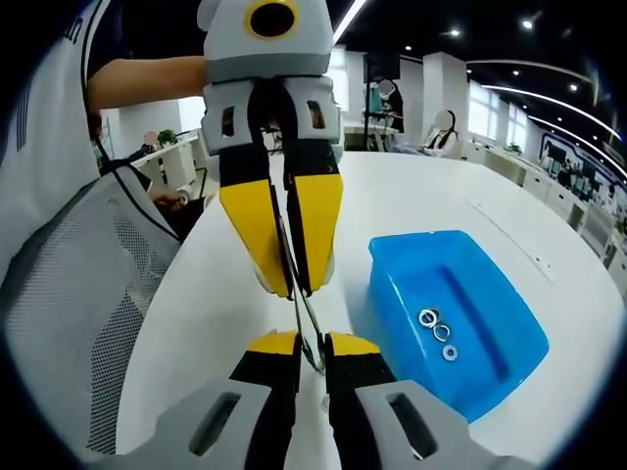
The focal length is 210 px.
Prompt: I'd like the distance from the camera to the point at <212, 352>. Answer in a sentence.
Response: The distance between the lens and the point at <212, 352> is 14.2 cm.

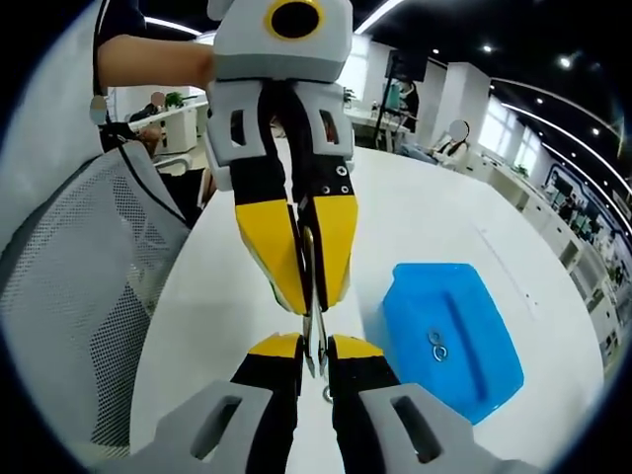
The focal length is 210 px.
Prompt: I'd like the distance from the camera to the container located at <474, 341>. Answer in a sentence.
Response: The distance between the lens and the container located at <474, 341> is 17.2 cm.

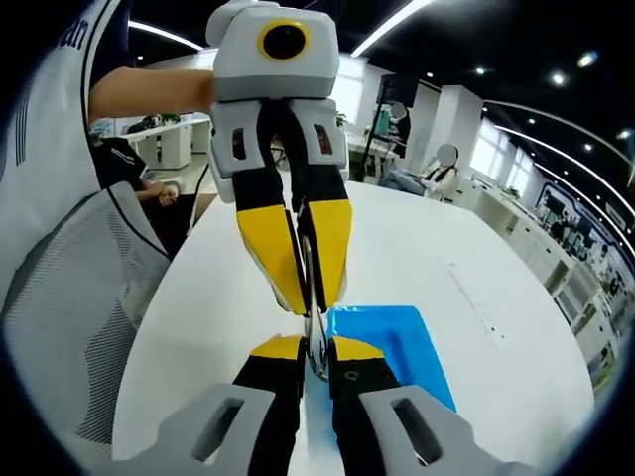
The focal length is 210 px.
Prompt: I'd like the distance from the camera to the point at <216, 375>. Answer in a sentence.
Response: The distance between the lens and the point at <216, 375> is 17.5 cm.

